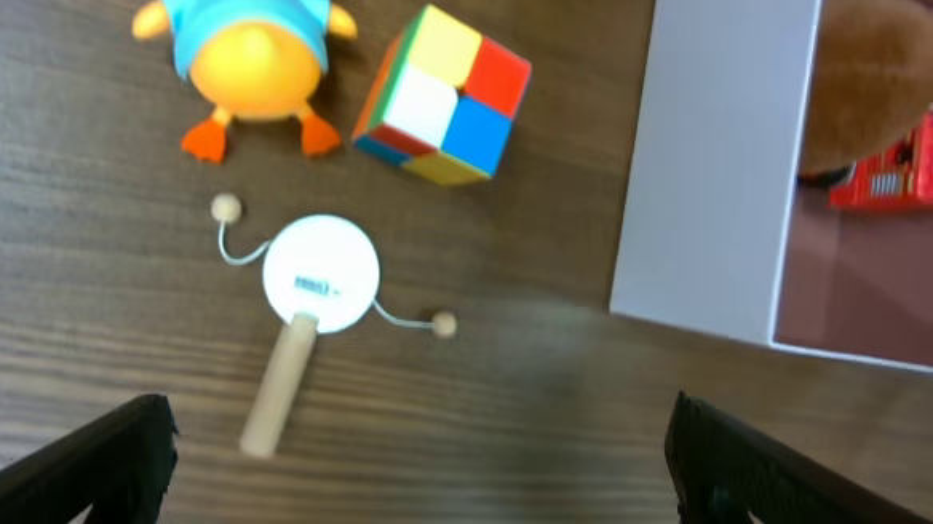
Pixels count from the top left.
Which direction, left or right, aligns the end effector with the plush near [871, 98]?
right

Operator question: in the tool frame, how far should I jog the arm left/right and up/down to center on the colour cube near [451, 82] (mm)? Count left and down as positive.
-11, -39

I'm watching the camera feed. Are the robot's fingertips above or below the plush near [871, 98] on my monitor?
below

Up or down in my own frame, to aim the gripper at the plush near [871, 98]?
up

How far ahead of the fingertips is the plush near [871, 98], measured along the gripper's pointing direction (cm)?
17.7

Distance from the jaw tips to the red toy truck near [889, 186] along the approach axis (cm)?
20.0

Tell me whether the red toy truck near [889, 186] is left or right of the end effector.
right

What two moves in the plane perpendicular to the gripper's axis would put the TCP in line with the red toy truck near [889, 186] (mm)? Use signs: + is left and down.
-261, 28

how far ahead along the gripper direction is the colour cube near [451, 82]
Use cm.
13.1

